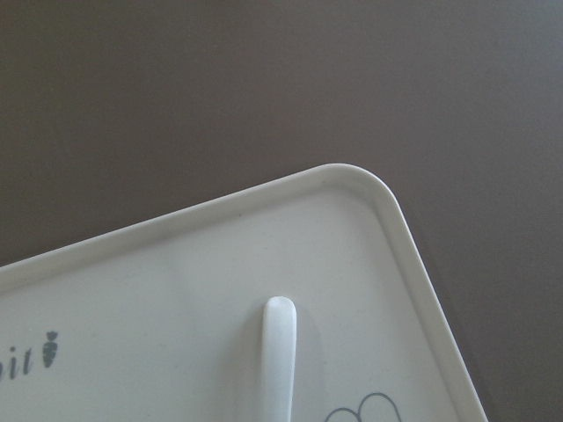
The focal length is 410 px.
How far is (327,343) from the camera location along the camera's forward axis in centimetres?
21.7

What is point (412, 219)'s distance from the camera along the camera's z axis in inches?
9.32

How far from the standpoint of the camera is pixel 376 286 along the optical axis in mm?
225

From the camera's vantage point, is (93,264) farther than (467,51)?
No

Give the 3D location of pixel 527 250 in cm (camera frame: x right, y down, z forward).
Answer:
(14.3, 2.1, 23.8)

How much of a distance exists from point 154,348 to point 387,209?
144 mm

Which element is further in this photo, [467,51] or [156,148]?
[467,51]

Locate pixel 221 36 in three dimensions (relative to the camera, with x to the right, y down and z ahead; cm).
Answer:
(-3.7, -10.9, 25.2)

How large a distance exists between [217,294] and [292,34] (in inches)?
6.51

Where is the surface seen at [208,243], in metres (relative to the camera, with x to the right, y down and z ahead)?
(-0.040, 0.017, 0.223)

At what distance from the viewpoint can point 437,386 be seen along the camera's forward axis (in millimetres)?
217

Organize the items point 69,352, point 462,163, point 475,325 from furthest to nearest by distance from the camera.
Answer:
point 462,163
point 475,325
point 69,352

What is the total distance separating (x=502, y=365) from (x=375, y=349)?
72mm

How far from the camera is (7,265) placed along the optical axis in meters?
0.20

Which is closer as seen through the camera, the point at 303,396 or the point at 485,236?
the point at 303,396

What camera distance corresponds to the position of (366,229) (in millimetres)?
232

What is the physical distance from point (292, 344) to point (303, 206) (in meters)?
0.07

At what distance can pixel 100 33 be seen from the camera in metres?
0.25

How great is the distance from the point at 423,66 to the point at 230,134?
0.427 feet

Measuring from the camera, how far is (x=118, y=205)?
0.23 meters

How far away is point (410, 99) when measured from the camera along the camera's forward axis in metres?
0.25

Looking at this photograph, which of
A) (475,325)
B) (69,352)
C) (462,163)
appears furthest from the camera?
(462,163)

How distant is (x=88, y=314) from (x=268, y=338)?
0.09 meters
